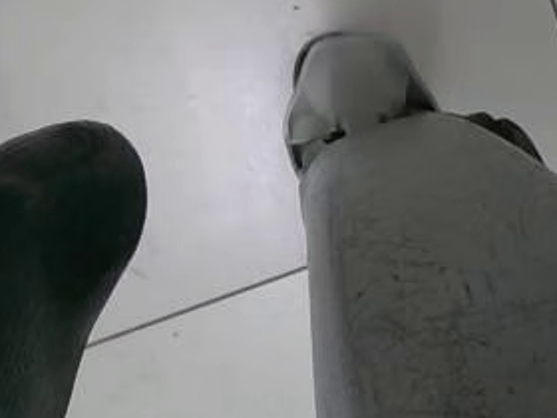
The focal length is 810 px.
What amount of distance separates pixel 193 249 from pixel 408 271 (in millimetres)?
509

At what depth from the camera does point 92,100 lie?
61.6 cm

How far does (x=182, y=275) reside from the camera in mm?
653

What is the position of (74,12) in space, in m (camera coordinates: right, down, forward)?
(-0.151, -0.146, 0.596)

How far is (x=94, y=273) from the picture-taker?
92 millimetres

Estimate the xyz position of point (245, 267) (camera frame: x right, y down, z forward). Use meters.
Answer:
(-0.025, 0.044, 0.648)

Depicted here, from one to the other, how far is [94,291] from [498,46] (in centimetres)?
54.8

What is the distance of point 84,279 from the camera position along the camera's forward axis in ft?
0.293

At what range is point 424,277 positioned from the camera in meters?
0.141

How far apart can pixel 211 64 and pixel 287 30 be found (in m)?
0.062

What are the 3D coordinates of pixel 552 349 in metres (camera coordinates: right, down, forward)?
(0.038, 0.019, 0.115)

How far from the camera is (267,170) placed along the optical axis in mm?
623

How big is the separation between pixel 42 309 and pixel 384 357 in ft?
0.208

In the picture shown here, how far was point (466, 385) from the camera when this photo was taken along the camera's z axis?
0.376ft

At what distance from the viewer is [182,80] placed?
60.7cm

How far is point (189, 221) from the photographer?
0.640 m

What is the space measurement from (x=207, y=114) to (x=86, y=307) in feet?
1.740

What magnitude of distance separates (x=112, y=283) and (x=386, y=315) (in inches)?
2.05
